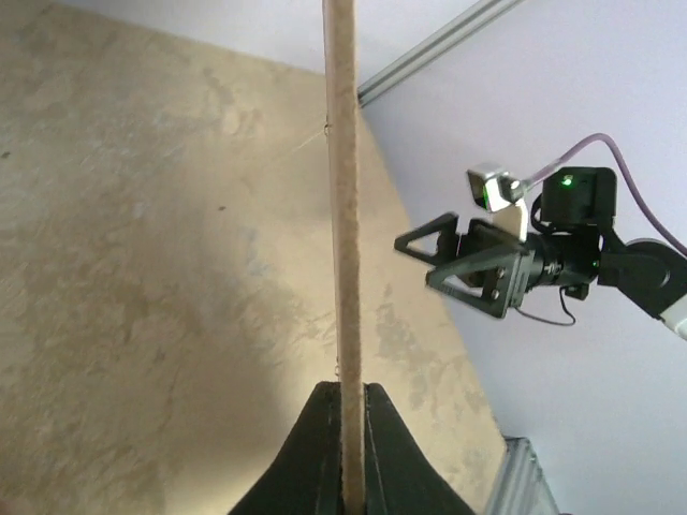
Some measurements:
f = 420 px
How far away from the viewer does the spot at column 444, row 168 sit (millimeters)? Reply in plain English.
The z-distance from the camera to the spot at column 444, row 168 is 753 mm.
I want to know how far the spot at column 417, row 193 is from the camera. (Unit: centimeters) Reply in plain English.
The spot at column 417, row 193 has a depth from the camera of 78.9 cm.
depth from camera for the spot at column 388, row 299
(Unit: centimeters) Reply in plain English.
The depth of the spot at column 388, row 299 is 59.4 cm.
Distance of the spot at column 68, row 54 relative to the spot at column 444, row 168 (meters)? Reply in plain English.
A string stretched from the spot at column 444, row 168 to the spot at column 68, row 54 would measure 0.580 m.
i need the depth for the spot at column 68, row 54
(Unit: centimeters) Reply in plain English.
The distance from the camera to the spot at column 68, row 54 is 33.7 cm.
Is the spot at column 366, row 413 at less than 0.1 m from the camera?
yes
